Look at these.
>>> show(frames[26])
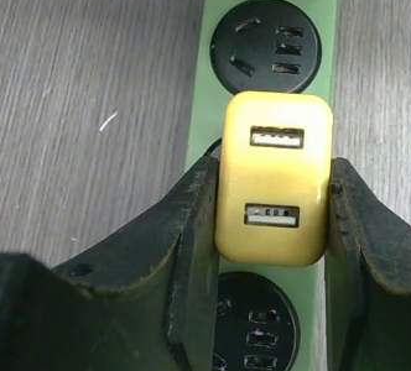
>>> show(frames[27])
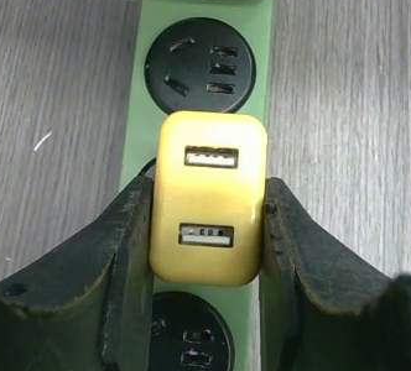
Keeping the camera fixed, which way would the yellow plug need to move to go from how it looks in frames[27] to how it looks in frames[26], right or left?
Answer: Right.
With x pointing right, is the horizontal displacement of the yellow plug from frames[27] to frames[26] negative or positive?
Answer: Positive.
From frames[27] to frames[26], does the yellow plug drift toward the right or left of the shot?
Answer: Right.
